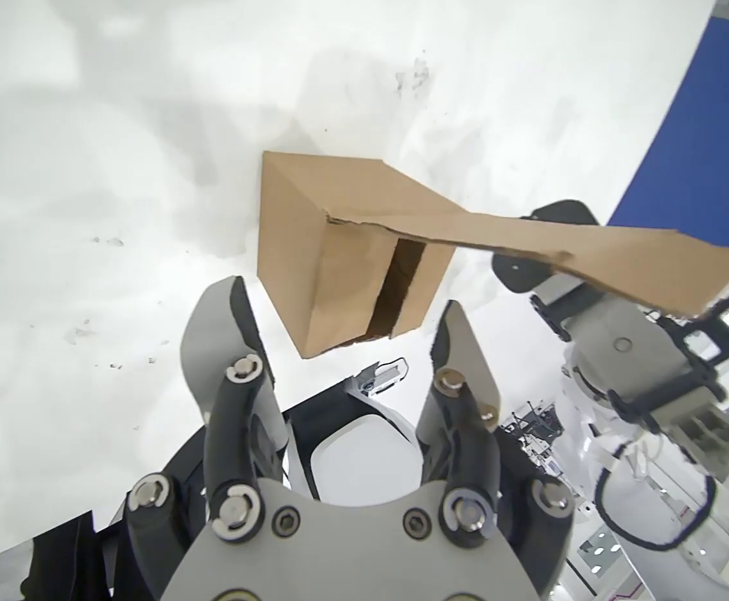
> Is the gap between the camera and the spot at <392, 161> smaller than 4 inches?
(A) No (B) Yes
A
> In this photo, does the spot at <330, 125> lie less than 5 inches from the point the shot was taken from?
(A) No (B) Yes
A
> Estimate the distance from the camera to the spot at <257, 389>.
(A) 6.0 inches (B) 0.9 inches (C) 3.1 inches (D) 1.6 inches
C
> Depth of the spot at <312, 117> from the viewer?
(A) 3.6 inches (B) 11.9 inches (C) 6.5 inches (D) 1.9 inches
C
